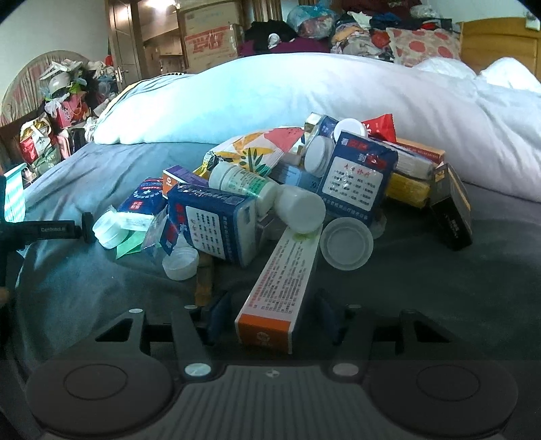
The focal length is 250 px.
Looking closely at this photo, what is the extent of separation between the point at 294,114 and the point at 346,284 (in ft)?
1.145

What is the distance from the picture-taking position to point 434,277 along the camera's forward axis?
0.551 feet

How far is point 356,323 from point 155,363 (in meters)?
0.064

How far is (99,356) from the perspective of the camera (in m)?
0.050

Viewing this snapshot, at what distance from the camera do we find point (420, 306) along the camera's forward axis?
0.490 ft

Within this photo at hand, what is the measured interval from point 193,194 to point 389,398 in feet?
0.649

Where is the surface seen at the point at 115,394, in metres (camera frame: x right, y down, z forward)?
(-0.034, 0.037, 0.039)

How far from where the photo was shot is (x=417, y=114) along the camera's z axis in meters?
0.303

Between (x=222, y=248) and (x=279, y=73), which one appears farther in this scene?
(x=279, y=73)

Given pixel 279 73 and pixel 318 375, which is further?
pixel 279 73

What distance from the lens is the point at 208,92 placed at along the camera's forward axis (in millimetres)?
501

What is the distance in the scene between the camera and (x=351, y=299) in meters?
0.165

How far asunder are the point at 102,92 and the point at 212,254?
7.924ft

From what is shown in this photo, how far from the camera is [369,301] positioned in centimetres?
16.1

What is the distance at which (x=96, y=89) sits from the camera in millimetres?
1570

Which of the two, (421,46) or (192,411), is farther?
(421,46)

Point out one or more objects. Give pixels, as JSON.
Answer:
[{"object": "long box", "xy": [282, 281]}]

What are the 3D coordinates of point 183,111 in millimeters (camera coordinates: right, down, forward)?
(-209, -294, 542)
